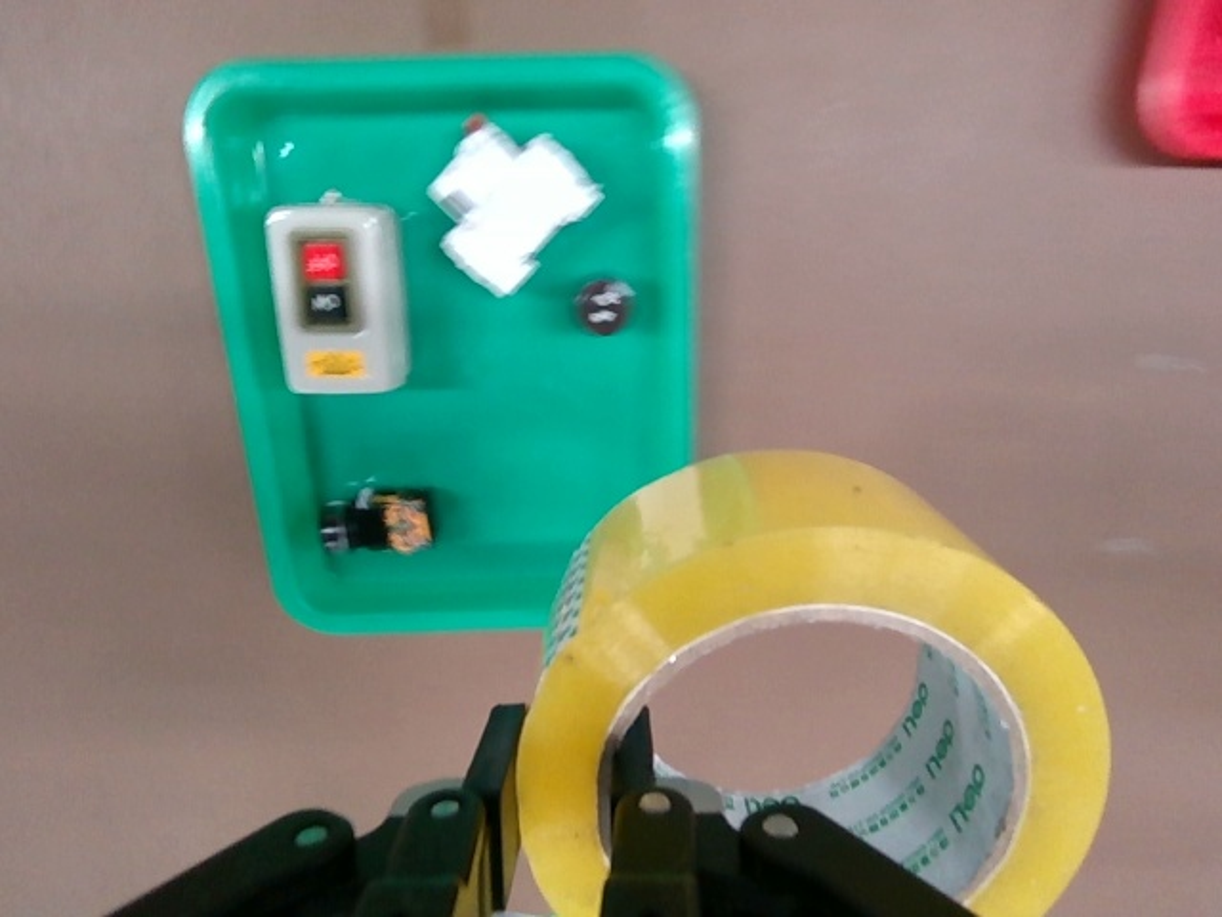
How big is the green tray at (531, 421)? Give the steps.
True size ~ 33.3 cm
Edge pixels: (440, 58), (452, 629)
Apparent size = sqrt((452 - 440)**2 + (629 - 58)**2) = 571 px
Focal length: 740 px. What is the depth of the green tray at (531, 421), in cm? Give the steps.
Distance = focal length * true size / apparent size = 740 * 33.3 / 571 = 43.2 cm
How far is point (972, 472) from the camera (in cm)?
48.4
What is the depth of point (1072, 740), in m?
0.13
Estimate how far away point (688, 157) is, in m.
0.39
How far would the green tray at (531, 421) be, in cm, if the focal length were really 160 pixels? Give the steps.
Distance = focal length * true size / apparent size = 160 * 33.3 / 571 = 9.3 cm
